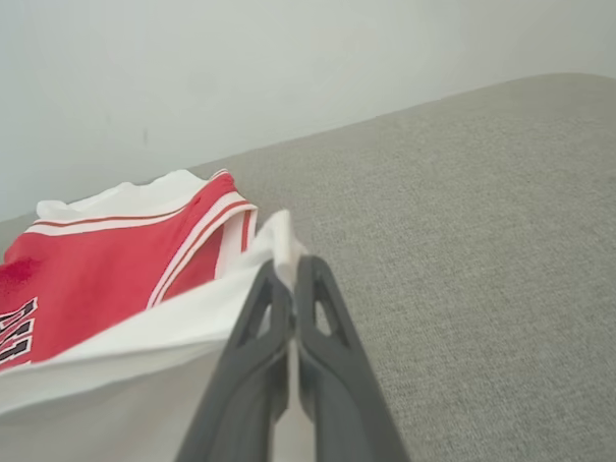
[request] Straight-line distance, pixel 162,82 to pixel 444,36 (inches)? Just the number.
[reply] 13.2
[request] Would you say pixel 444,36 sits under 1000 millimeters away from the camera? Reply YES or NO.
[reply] YES
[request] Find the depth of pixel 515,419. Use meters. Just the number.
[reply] 0.179
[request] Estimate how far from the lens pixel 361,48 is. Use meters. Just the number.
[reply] 0.602
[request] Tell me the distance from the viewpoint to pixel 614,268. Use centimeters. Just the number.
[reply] 23.1
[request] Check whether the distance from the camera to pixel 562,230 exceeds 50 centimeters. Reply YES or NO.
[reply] NO
